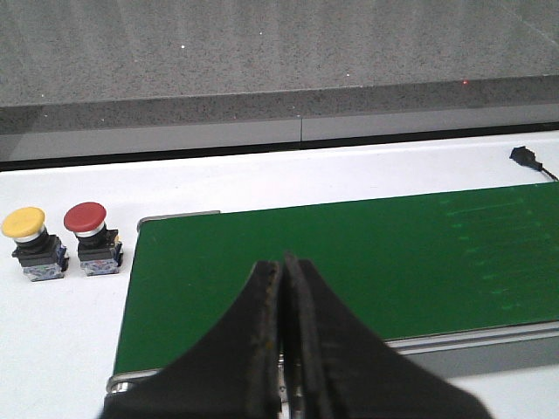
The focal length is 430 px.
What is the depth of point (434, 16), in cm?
71.7
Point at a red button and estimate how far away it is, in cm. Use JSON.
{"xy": [86, 216], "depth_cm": 41.3}
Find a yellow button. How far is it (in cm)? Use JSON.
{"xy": [24, 223], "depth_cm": 40.8}
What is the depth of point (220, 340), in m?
0.077
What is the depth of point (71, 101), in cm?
52.9
